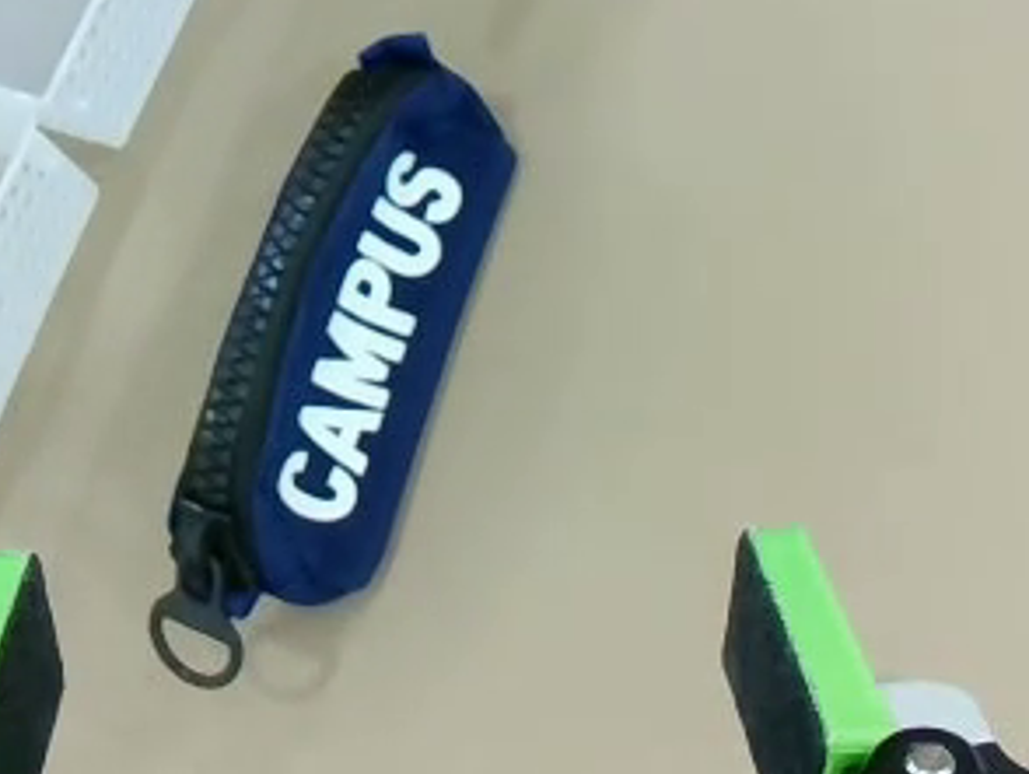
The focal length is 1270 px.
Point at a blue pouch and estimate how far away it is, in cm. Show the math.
Location: (344, 327)
Edge pixels: (224, 683), (434, 59)
Apparent span = √((434 − 224)² + (683 − 59)²) = 658 px
True span ≈ 24.8 cm
Distance = focal length × true span ÷ apparent span = 1270 × 24.8 ÷ 658 = 47.9 cm
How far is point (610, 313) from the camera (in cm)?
49.4
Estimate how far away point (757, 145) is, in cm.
49.5
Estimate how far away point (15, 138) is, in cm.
59.3
